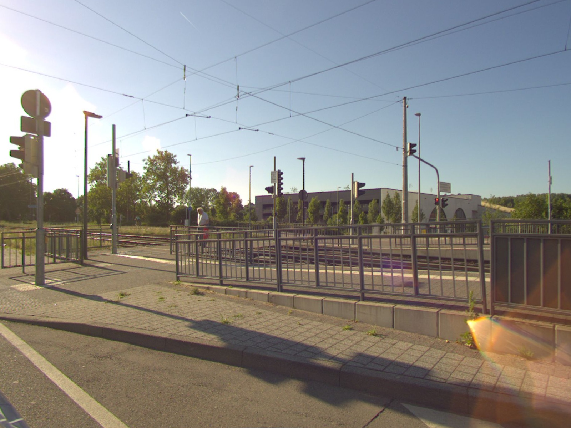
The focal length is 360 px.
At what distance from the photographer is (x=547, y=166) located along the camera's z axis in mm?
12951

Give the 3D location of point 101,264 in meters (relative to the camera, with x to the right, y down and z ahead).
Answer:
(-5.27, 1.40, 9.99)

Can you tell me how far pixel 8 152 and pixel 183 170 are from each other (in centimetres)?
4825

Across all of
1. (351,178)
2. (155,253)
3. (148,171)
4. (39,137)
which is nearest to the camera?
(39,137)

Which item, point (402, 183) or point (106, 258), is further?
point (402, 183)

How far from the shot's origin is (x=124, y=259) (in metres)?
10.8

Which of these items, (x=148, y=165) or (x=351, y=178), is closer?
(x=351, y=178)

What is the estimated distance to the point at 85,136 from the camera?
11.0 meters

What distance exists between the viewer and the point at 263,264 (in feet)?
34.9

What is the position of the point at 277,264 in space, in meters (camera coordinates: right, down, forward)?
(-0.21, 1.26, 9.12)

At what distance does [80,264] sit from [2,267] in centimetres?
188

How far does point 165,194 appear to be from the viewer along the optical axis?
2067 inches

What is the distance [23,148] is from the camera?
6.91 metres

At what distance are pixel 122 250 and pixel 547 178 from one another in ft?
51.8

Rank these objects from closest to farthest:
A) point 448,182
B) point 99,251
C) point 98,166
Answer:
point 99,251 → point 448,182 → point 98,166

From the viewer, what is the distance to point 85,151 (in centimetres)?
1103

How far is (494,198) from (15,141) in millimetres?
51683

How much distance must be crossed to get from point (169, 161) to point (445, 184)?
3842cm

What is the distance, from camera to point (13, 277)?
8156 millimetres

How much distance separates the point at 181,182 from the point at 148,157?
6.17 metres

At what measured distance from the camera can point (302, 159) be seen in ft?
64.6

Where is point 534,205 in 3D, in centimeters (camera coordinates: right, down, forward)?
(2035, -68, 3019)

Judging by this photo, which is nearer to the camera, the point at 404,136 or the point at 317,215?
the point at 404,136
